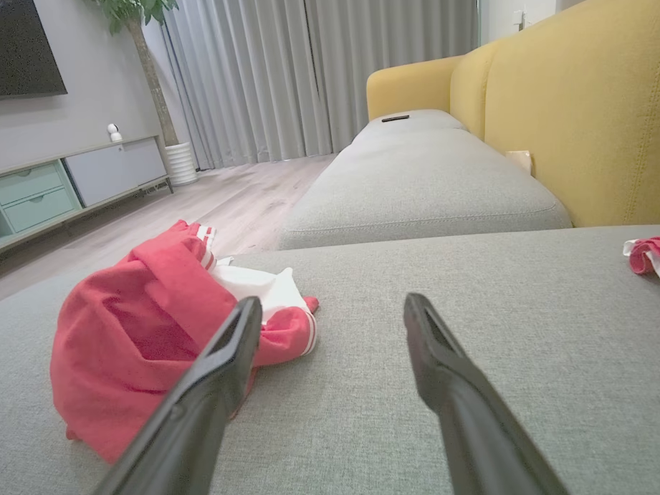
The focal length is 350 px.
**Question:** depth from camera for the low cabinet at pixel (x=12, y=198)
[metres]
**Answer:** approx. 1.87 meters

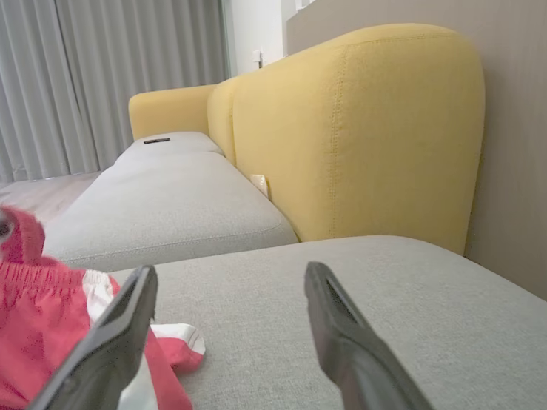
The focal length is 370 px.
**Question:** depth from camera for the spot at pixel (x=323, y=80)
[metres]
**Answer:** approx. 0.68 meters

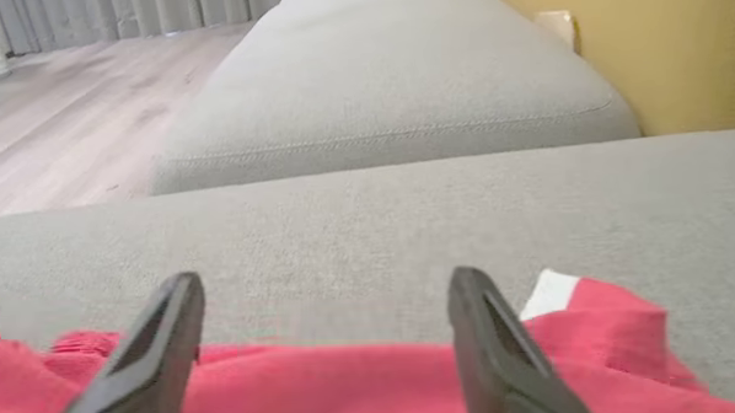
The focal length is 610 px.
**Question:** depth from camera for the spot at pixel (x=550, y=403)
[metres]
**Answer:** approx. 0.08 meters

